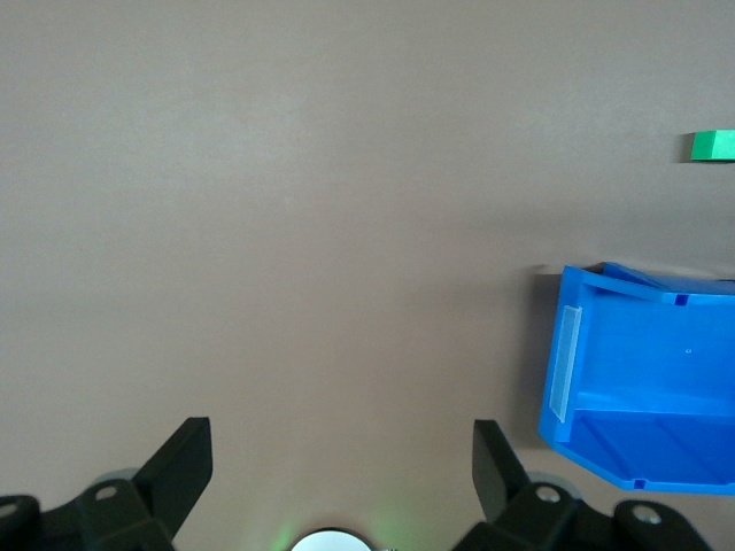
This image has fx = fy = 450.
- does the camera sit more than 120 cm from the spot at pixel 617,64
A. No
B. Yes
- A. No
- depth of the spot at pixel 587,427
A. 130 cm
B. 61 cm
C. 29 cm
- B. 61 cm
- Tell me how far into the scene the spot at pixel 706,93 sits, measured from the camera.
A. 54 cm
B. 30 cm
- A. 54 cm
- Tell me the distance between the camera and the spot at pixel 275,181.
A. 117 cm
B. 58 cm
- B. 58 cm
